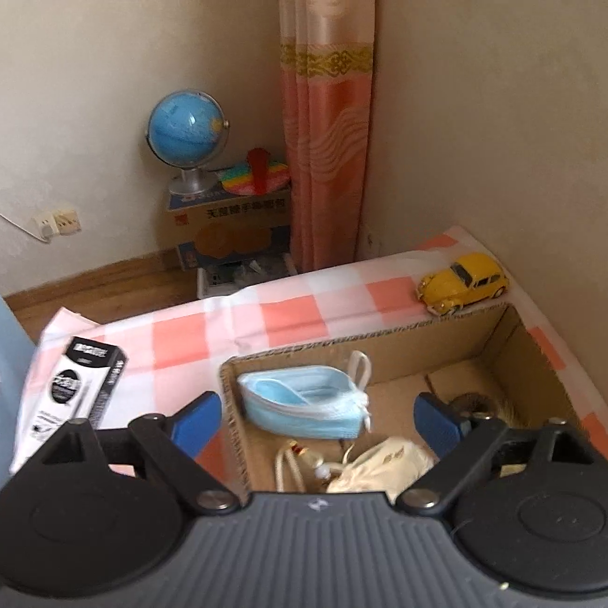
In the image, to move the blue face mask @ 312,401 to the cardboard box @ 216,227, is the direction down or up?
up
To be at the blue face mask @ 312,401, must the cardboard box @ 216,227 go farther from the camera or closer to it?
closer
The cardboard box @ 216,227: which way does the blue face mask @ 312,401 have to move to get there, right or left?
left
